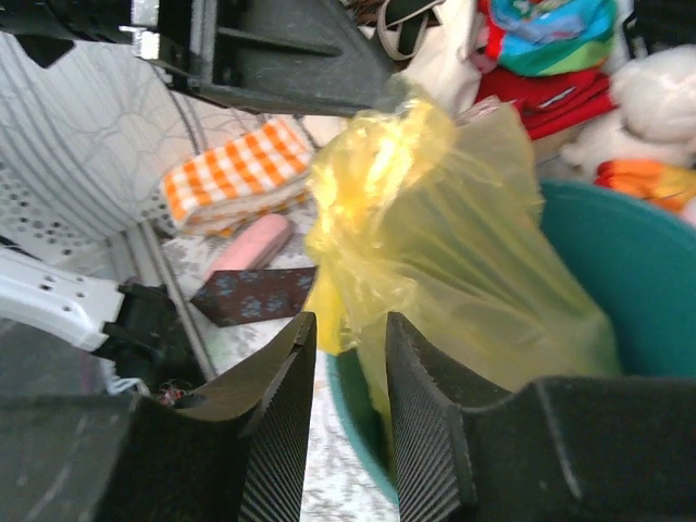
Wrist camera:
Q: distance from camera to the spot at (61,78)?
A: approximately 56.8 centimetres
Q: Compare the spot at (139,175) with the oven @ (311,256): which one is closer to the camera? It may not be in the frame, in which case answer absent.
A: absent
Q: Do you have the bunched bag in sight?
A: yes
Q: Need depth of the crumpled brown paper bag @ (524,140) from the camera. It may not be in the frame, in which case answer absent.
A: absent
